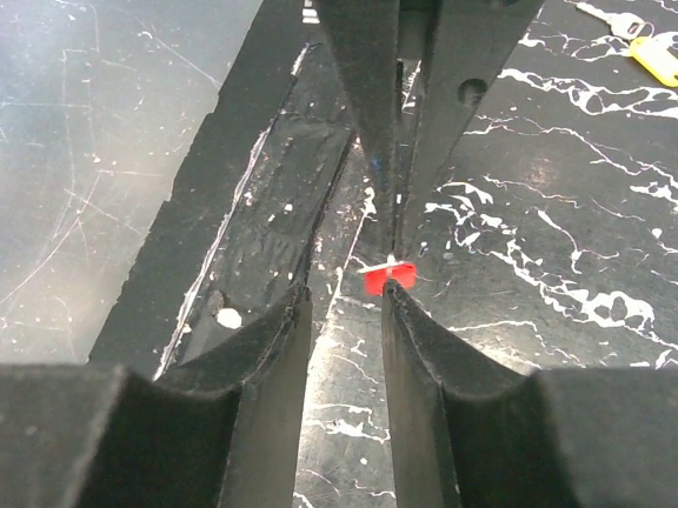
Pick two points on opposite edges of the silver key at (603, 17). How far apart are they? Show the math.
Physical span ≈ 5.0 cm
Edges: (580, 10), (641, 30)
Apparent span = √((641 - 580)² + (30 - 10)²) = 64 px
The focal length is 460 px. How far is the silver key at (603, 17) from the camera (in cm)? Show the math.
Depth = focal length · physical span / apparent span = 460 · 5.0 / 64 = 35.9 cm
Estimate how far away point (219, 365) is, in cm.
8.0
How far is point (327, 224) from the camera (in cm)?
34.5
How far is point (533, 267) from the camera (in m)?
0.315
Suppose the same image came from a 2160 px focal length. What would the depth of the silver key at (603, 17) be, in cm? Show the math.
Depth = focal length · physical span / apparent span = 2160 · 5.0 / 64 = 168.8 cm
